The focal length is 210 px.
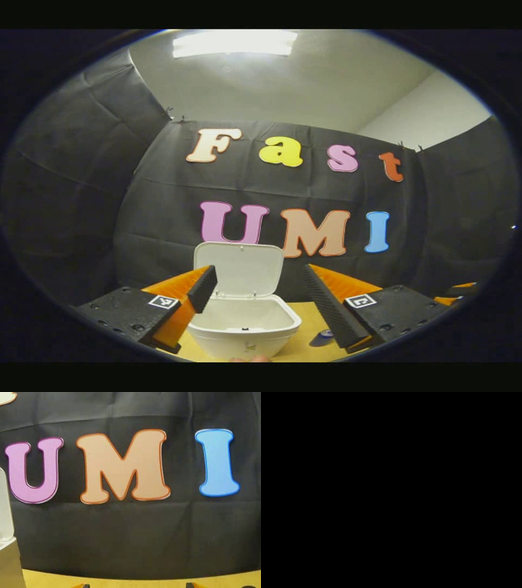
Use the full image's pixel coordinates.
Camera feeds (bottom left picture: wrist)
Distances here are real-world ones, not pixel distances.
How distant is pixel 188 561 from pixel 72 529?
486 mm

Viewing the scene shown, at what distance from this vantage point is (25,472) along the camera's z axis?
2.880 ft

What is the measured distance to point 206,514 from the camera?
0.789m

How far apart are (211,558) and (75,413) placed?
2.992 feet

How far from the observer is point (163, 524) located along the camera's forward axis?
2.618 ft

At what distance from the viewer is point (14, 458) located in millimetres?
876

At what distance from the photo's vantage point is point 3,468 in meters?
0.872

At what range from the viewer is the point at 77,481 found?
85.3 centimetres

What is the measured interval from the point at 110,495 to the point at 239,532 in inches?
21.44

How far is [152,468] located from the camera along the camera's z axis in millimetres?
826

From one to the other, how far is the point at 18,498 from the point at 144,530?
1.884 ft

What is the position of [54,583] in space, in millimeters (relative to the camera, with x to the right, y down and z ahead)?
(-281, 379, 680)

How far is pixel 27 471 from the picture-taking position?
878mm

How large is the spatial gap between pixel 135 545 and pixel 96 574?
219 mm

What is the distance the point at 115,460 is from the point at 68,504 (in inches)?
10.88

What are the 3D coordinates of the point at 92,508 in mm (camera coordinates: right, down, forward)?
(-151, 78, 831)

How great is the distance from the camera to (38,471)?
2.869 ft

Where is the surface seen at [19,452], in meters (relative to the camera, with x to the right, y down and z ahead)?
(-0.504, -0.204, 0.879)
